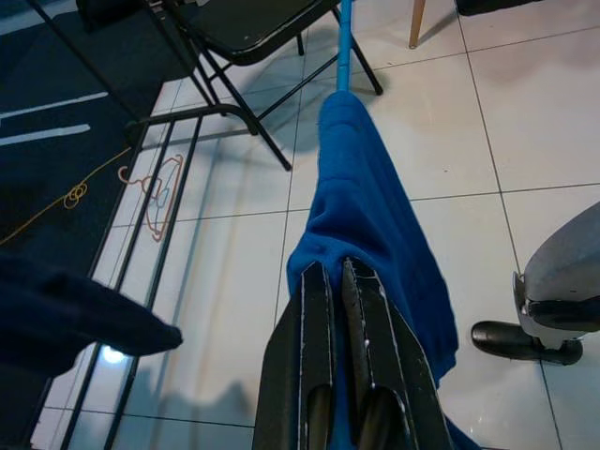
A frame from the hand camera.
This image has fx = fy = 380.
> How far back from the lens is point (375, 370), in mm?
Looks like 67 mm.
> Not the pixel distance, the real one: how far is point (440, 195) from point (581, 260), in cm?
Straight line: 61.3 cm.
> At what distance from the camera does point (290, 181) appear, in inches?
Somewhere near 43.6 in.
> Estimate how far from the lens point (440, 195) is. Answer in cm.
Maybe 98.9 cm.
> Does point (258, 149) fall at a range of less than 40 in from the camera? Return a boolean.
false
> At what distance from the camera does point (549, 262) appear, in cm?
Its depth is about 45.1 cm.
